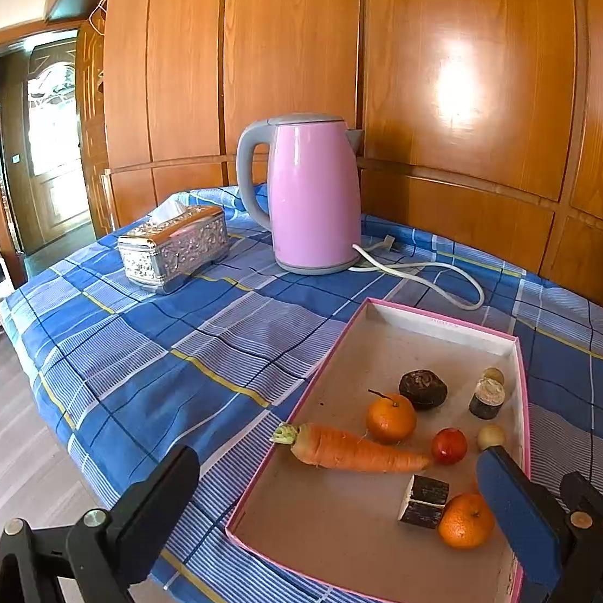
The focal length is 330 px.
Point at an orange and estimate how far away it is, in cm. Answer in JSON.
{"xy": [465, 519], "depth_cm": 18.0}
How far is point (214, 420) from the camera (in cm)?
27.6
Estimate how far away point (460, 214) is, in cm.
53.2
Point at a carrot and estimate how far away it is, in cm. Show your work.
Position in the image: (356, 451)
Endpoints: (358, 472), (365, 438)
Apparent size = sqrt((365 - 358)**2 + (472 - 438)**2) = 35 px
Physical size ~ 2.5 cm
Distance from the camera = focal length * physical size / apparent size = 330 * 2.5 / 35 = 23.6 cm
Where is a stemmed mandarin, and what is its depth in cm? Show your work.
Position in the image: (391, 418)
Endpoints: (365, 415), (416, 422)
Apparent size = sqrt((416 - 365)**2 + (422 - 415)**2) = 51 px
Physical size ~ 4.1 cm
Distance from the camera = focal length * physical size / apparent size = 330 * 4.1 / 51 = 26.5 cm
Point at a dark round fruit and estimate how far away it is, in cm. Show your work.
Position in the image: (423, 388)
Endpoints: (406, 373), (440, 405)
Apparent size = sqrt((440 - 406)**2 + (405 - 373)**2) = 47 px
Physical size ~ 4.3 cm
Distance from the camera = focal length * physical size / apparent size = 330 * 4.3 / 47 = 30.2 cm
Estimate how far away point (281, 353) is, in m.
0.355
